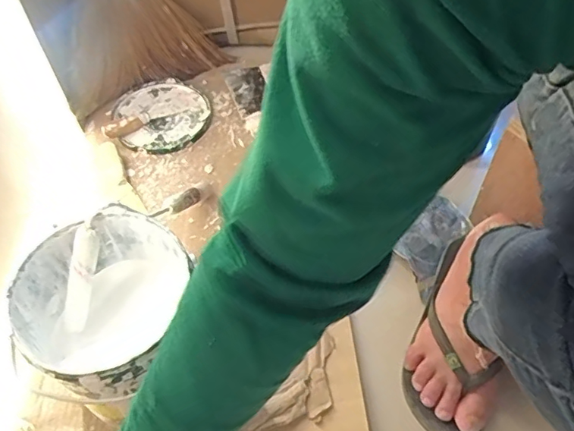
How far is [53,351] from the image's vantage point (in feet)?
1.737

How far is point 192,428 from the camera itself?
0.359 meters

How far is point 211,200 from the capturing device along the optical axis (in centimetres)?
78.7

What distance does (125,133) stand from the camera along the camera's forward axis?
0.844 meters

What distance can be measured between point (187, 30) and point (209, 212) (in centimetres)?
37.4

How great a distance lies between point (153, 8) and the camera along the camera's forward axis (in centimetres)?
93.0

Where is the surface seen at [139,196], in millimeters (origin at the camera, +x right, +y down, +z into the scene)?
(-228, -30, 786)

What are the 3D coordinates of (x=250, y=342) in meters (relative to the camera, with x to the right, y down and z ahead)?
(-0.025, 0.086, 0.348)

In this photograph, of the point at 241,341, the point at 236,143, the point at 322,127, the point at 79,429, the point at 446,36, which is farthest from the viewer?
the point at 236,143

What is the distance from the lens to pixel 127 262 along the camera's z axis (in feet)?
1.956

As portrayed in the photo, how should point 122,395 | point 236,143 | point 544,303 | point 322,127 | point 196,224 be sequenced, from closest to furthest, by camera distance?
point 322,127 → point 544,303 → point 122,395 → point 196,224 → point 236,143

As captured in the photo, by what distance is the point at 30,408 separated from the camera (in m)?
0.604

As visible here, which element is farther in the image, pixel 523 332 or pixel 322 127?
pixel 523 332

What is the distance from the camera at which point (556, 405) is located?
28.3 cm

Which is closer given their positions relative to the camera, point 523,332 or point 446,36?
point 446,36

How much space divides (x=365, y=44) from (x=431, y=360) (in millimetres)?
504

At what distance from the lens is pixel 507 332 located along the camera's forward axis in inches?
13.13

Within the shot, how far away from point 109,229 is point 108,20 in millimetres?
437

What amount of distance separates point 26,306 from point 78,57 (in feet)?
1.444

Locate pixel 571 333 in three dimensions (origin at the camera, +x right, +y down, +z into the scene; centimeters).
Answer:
(14.6, 6.0, 26.6)

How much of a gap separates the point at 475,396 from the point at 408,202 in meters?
0.414

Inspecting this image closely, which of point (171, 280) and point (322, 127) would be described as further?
point (171, 280)

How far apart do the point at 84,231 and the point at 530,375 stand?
410 millimetres
